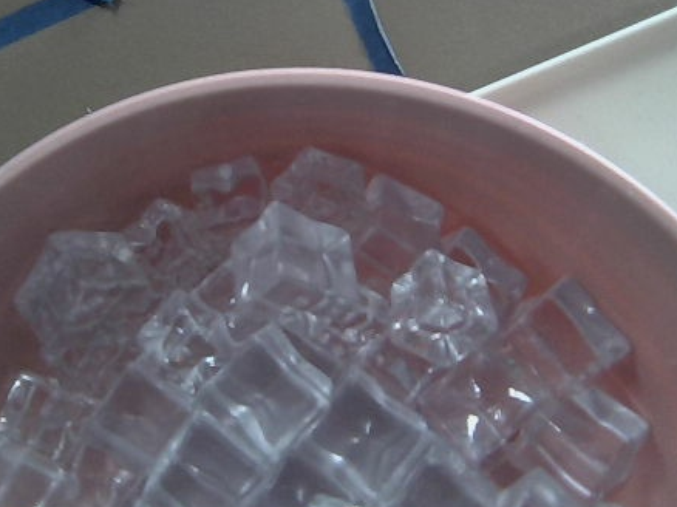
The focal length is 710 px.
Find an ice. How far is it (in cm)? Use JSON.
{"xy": [441, 299], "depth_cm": 17.3}
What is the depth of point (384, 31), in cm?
23.7
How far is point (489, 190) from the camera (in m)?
0.167
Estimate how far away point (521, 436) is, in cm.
17.7
